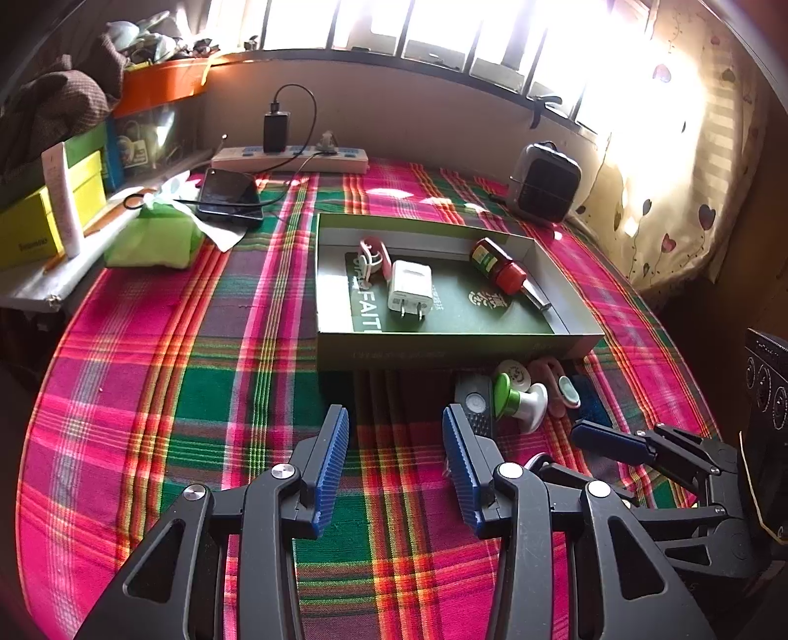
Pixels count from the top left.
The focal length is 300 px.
- How wide do my fingers need to spread to hold the white charger (cm)?
- 3.3 centimeters
- Estimate the distance that separates the green box at (474, 325) and the white charger at (409, 285). Use cm.
- 6.4 centimeters
- nearer the camera? the white charger or the phone at (231, 187)
- the white charger
